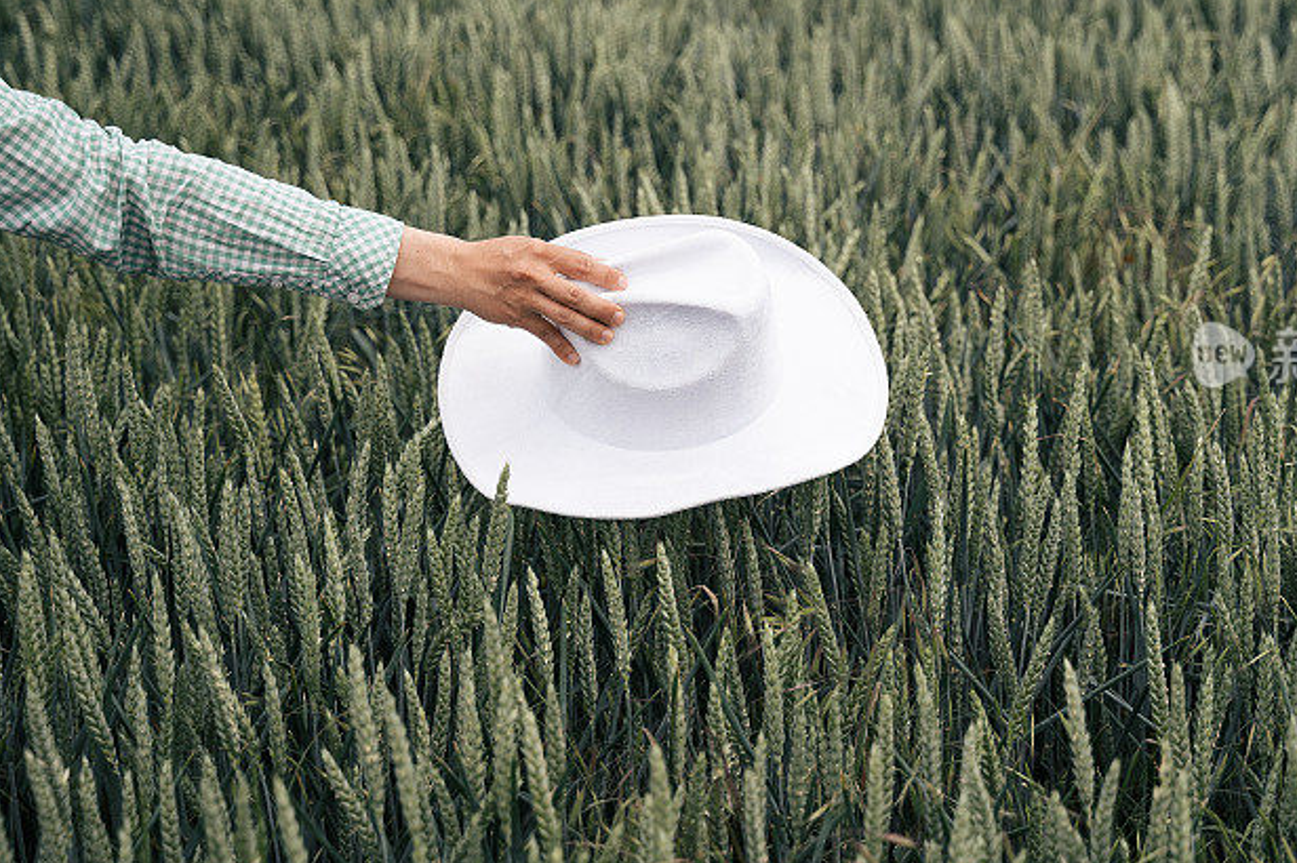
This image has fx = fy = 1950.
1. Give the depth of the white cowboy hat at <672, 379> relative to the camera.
5 feet
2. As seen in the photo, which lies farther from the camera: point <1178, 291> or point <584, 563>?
point <1178, 291>
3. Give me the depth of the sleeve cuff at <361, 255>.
5 feet
